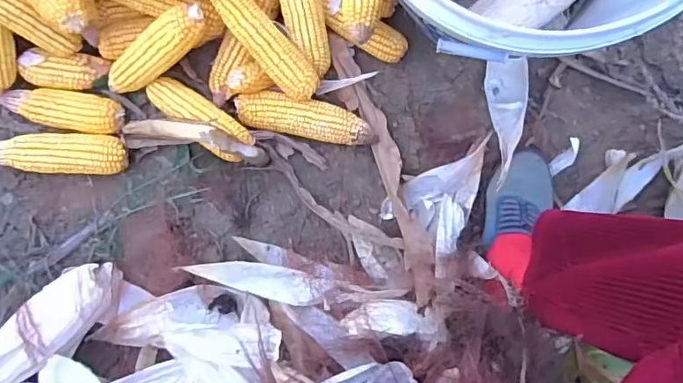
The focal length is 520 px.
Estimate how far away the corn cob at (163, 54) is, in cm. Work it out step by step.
Endpoints: (110, 90), (201, 8)
Physical span ≈ 15.9 cm
Span in the image = √((201 − 110)² + (90 − 8)²) = 122 px
Depth = focal length × physical span / span in the image = 520 × 15.9 / 122 = 67.8 cm
